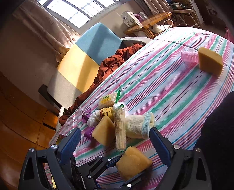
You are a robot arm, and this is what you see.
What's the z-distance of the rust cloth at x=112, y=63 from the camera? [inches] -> 24.6 inches.
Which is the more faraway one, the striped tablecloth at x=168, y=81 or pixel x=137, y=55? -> Pixel x=137, y=55.
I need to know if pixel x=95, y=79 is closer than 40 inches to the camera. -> Yes.
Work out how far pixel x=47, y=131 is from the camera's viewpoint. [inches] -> 42.5 inches.
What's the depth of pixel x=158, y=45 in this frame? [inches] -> 13.2 inches.
